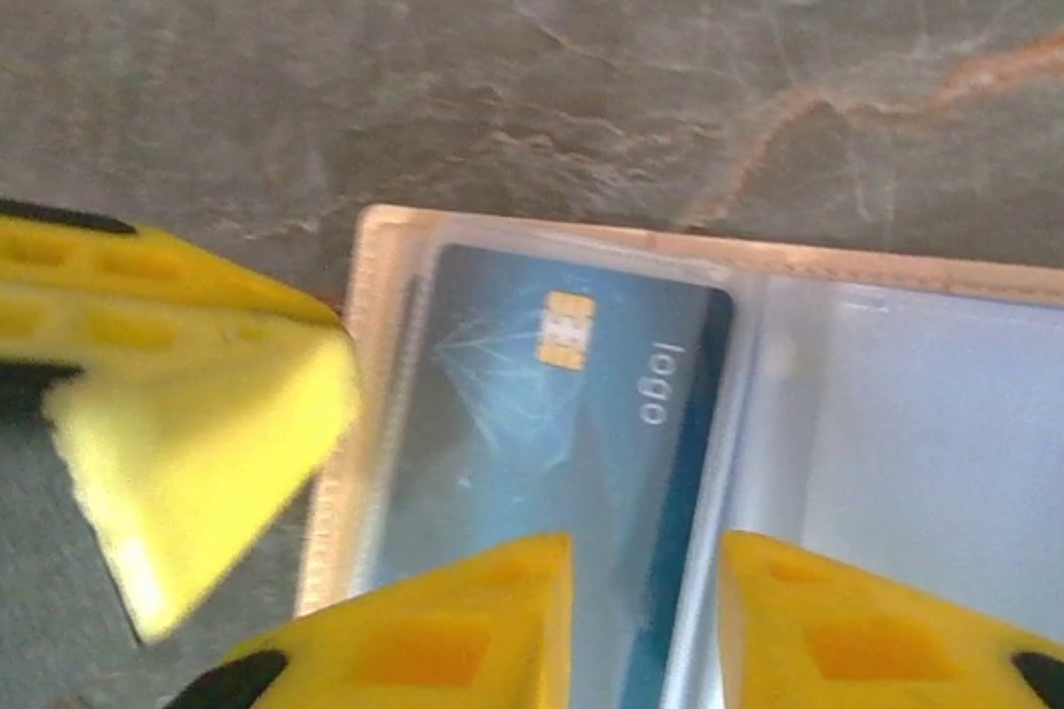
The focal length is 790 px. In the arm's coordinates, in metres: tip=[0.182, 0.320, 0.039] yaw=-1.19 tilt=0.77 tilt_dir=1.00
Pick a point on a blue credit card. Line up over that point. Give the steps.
Blue credit card: at (563, 386)
Where the gripper would land: (698, 549)
Offset right in the image: about -0.022 m
Offset up in the image: about 0.022 m
Image right, in the arm's axes = (cos(yaw), sin(yaw)) = (cos(-1.19), sin(-1.19)) = (0.372, -0.928)
Image up, in the arm's axes = (-sin(yaw), cos(yaw)) = (0.928, 0.372)
Move = offset right * image right + offset up * image up = -0.022 * (0.372, -0.928) + 0.022 * (0.928, 0.372) = (0.012, 0.029) m
Target = tip + move = (0.182, 0.320) + (0.012, 0.029) = (0.194, 0.349) m
Distance to move = sqrt(0.012^2 + 0.029^2) = 0.031 m
Lined up already (within 0.02 m)? 0.031 >= 0.02, so no
